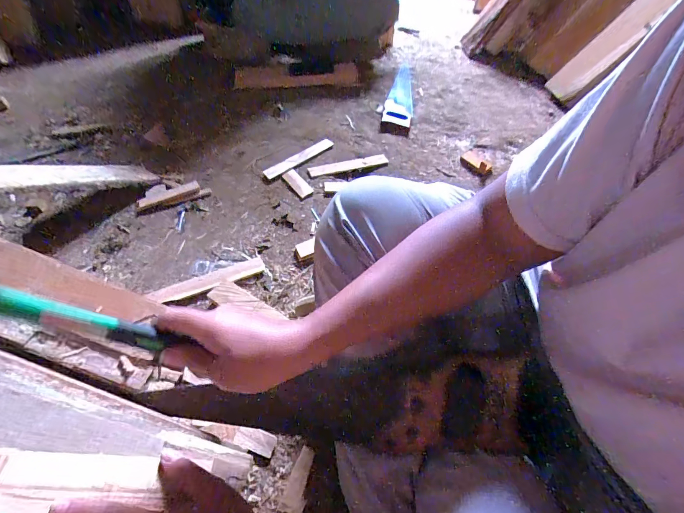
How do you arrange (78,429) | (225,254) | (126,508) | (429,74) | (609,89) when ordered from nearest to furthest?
(609,89) → (126,508) → (78,429) → (225,254) → (429,74)

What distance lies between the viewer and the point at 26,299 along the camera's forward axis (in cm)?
27.2

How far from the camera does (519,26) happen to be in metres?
1.20

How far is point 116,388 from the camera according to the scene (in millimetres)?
474

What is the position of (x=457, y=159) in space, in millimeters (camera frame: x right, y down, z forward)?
(318, -266, 904)

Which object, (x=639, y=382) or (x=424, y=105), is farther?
(x=424, y=105)

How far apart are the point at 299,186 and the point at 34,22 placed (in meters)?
1.07

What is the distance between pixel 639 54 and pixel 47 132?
118.5 centimetres

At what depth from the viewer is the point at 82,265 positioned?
25.86 inches

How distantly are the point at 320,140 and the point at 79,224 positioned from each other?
596mm

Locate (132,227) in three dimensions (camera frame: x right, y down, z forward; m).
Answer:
(-0.457, -0.063, 0.716)

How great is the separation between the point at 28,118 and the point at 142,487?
1.04 meters

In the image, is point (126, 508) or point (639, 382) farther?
point (126, 508)

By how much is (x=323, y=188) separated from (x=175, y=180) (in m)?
0.36

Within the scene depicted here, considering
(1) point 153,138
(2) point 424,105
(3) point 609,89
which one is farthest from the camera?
(2) point 424,105

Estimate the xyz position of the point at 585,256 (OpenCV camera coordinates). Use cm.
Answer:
(20.2, 0.0, 27.3)

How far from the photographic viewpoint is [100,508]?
0.991ft

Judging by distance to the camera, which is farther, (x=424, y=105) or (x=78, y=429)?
(x=424, y=105)

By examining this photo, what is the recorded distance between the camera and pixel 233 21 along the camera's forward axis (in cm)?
75.0

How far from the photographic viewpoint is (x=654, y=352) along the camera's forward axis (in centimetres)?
23.3

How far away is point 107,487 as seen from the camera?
31.5 centimetres

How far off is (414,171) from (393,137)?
0.425 feet

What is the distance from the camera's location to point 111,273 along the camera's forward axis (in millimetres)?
657
